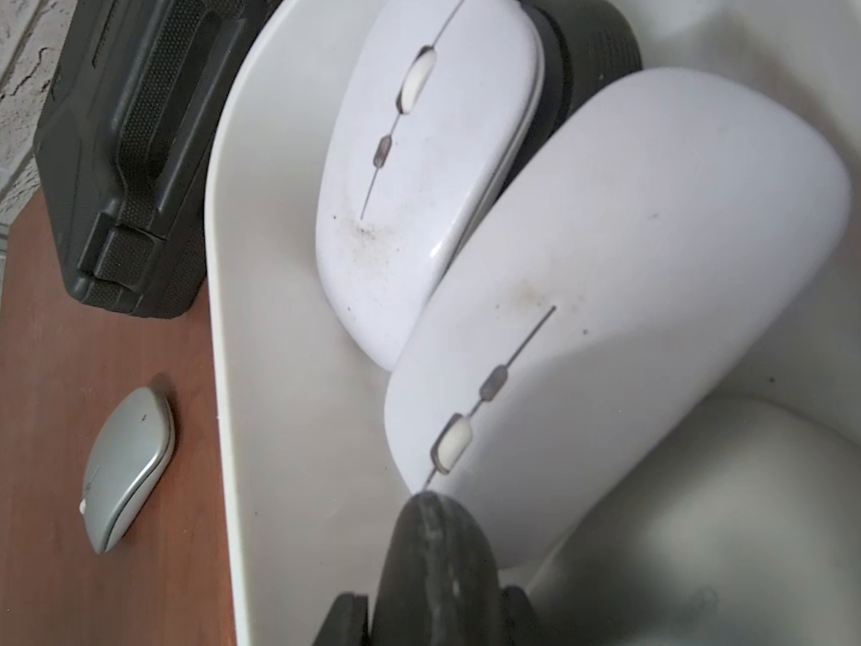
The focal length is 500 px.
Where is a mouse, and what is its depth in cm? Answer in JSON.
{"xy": [671, 217], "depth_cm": 8.9}
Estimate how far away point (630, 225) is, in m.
0.09
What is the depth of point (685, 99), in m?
0.10
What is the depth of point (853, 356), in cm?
10.8
